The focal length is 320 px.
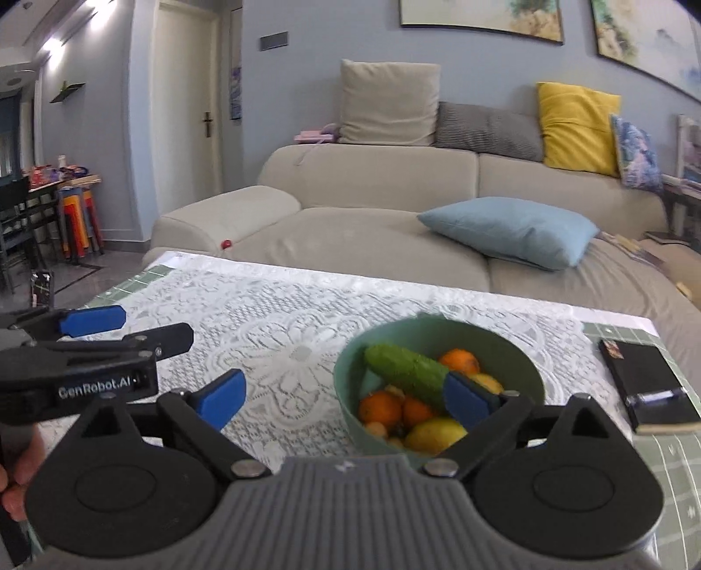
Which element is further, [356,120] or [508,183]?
[356,120]

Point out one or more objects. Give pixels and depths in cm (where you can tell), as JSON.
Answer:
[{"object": "green bowl", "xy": [346, 395]}, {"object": "cucumber", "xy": [405, 375], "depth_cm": 29.2}, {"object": "green-tiled tabletop", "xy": [614, 329], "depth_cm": 47.5}, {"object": "black phone", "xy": [649, 388]}, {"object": "lemon", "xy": [434, 434], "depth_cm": 25.2}]

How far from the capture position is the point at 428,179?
127.6cm

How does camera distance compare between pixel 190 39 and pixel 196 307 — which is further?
pixel 190 39

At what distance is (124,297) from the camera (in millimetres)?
615

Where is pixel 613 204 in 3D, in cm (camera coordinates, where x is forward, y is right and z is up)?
(103.1, 115.9, 38.9)

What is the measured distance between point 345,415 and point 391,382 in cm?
7.1

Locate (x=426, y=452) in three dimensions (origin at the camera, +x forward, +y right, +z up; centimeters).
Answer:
(24.4, 6.6, -13.0)

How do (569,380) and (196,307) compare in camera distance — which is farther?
(196,307)

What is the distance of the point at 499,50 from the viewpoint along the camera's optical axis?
108.5 centimetres

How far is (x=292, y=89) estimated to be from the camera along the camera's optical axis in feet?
4.842

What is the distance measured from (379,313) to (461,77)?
1321 mm

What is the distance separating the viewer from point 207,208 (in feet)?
3.510

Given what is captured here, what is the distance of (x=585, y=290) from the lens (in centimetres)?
62.9

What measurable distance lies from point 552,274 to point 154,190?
264.8 centimetres

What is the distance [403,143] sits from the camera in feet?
4.363

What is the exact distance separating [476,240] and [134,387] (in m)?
0.837

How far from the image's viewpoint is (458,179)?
1.243 metres
